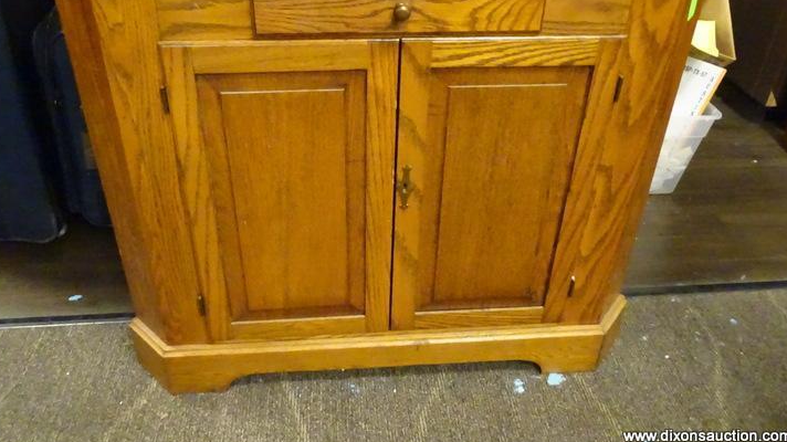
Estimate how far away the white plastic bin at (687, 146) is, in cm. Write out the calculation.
Edges: (709, 104), (651, 194)
True size ≈ 28.4 cm
Size in pixels = √((709 - 651)² + (194 - 104)²) = 107 px
Focal length ≈ 650 px
Distance from the camera = focal length · true size / size in pixels = 650 · 28.4 / 107 = 172.5 cm
